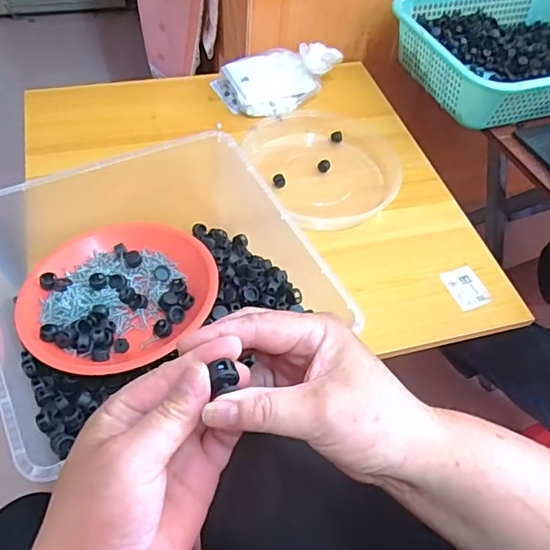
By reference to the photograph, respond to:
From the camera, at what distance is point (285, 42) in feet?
3.426

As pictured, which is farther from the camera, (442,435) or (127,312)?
(127,312)

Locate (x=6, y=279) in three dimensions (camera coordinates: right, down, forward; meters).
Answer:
(-0.298, 0.005, 0.584)

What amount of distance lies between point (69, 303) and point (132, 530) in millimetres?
348

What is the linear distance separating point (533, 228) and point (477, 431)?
1158mm

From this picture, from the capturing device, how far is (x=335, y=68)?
3.373 feet

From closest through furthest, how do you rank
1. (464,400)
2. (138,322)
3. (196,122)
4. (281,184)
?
(138,322) → (281,184) → (196,122) → (464,400)

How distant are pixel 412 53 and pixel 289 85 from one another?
24.3 centimetres

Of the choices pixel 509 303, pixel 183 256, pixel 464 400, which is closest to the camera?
pixel 183 256

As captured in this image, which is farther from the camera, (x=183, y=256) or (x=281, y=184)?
(x=281, y=184)

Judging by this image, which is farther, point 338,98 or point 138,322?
point 338,98

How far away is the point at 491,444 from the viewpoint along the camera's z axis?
0.275 m

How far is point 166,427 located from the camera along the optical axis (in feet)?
0.805

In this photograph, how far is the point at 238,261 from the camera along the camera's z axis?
23.00 inches

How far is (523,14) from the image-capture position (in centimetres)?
115.4

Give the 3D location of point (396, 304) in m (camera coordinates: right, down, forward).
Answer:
(0.161, 0.039, 0.695)

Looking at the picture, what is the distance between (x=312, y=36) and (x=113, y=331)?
793 mm

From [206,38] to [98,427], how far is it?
113.8cm

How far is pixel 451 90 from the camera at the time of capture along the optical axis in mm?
895

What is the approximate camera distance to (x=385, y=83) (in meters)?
1.165

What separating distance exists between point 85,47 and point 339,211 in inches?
87.65

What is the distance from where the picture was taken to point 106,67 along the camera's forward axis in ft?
8.346

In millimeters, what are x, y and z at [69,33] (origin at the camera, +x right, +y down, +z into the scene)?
(-1000, -1177, 2559)
